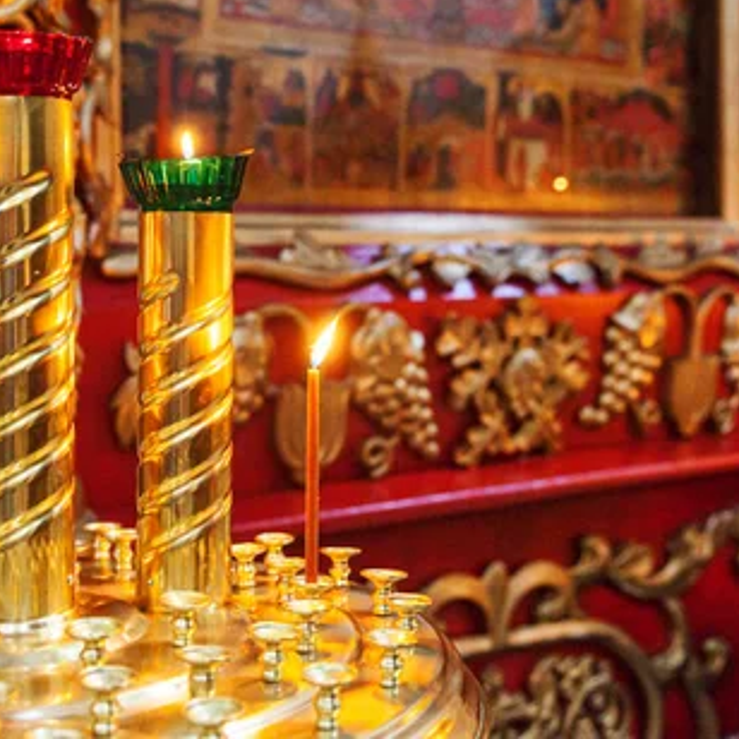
Q1. The burning candle located at (315, 449) length?
A1. about 0.136m

Q2. Ignore everything else; how wide is the burning candle located at (315, 449)?
A2. about 0.006m

Q3. Out of the carved gold ornament located at (692, 365) and the tall gold candlestick located at (22, 320), which one is the farther away?
A3. the carved gold ornament

